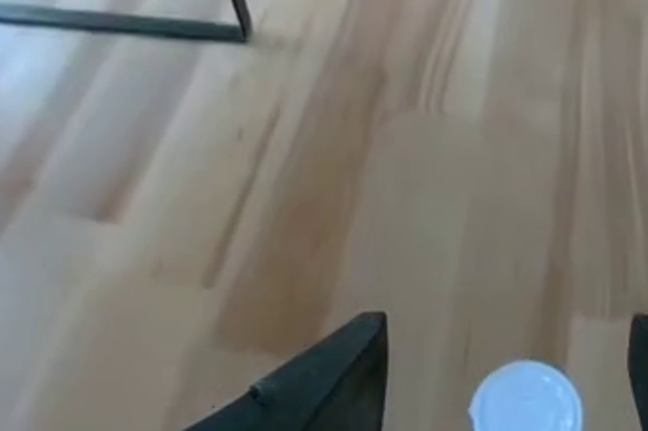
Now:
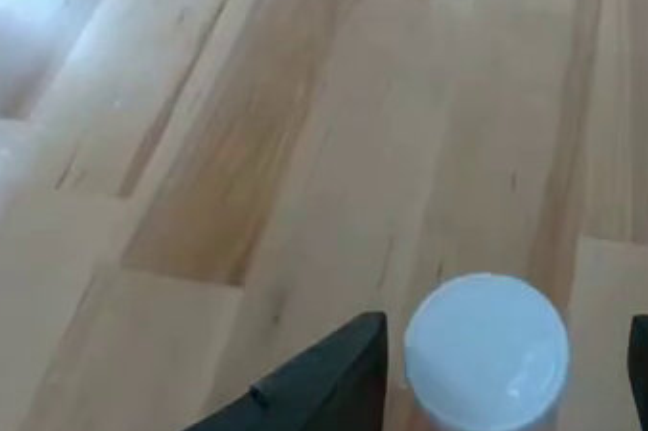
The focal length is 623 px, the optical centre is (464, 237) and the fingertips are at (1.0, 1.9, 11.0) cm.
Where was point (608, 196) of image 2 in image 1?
[592, 282]
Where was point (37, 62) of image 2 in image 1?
[122, 173]
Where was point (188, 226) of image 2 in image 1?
[263, 312]
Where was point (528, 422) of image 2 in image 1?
out of view
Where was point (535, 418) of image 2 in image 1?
out of view
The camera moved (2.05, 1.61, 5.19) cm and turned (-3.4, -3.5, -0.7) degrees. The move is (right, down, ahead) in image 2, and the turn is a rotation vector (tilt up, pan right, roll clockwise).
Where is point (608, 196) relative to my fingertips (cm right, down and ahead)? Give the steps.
Match in image 1: (592, 282)
Lens distortion: small
Without the rotation = (592, 282) rotated by (3.4, 3.5, 0.7) degrees = (631, 247)
Disparity in y = 247 − 196 = 51 px
Pixels from centre = 247 − 237 = 10 px
Depth = (focal length × move down − pixels from centre × move ahead) ÷ disparity = (623 × 1.61 − 10 × 5.19) ÷ 51 = (1003.03 − 51.9) ÷ 51 = 951.13 ÷ 51 = 18.6 cm
Right of the camera = (x − centre x) × depth ÷ focal length = (608 − 464) × 18.6 ÷ 623 = 4.3 cm
Down from the camera = (y − centre y) × depth ÷ focal length = (196 − 237) × 18.6 ÷ 623 = -1.2 cm
From the fingertips = (right, down, depth) − fingertips = (4.3, -1.2, 18.6) − (1.0, 1.9, 11.0) = (3.3, -3.1, 7.6) cm
Is that point where the fingertips would close? no
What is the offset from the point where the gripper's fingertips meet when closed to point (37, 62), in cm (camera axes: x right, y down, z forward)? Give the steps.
Match in image 1: (122, 173)
Lens distortion: small
Without the rotation = (122, 173) rotated by (3.4, 3.5, 0.7) degrees = (169, 134)
Disparity in x = 169 − 37 = 132 px
Pixels from centre = 169 − 464 = -295 px
Depth = (focal length × move right − pixels from centre × move ahead) ÷ disparity = (623 × 2.05 − (-295) × 5.19) ÷ 132 = (1277.15 − (-1531.05)) ÷ 132 = 2808.2 ÷ 132 = 21.3 cm
Right of the camera ≈ -14.8 cm
Down from the camera ≈ -6.1 cm
From the fingertips = (right, down, depth) − fingertips = (-14.8, -6.1, 21.3) − (1.0, 1.9, 11.0) = (-15.8, -8.0, 10.3) cm
Is that point where the fingertips would close? no
